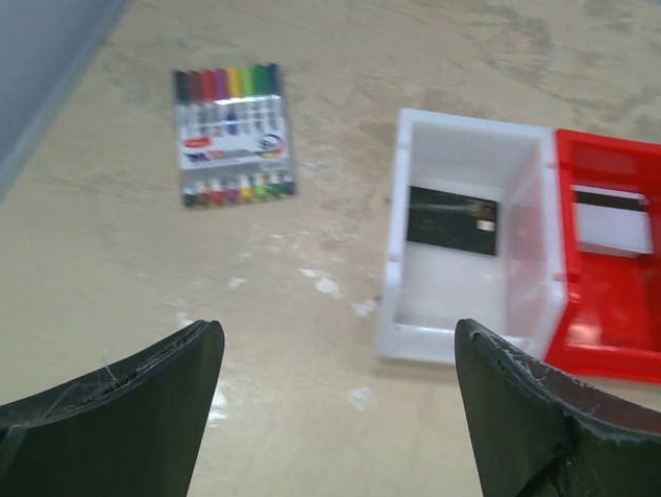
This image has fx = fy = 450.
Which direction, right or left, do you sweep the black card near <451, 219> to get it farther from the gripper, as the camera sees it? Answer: right
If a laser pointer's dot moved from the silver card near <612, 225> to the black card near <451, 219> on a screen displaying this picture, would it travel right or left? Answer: left
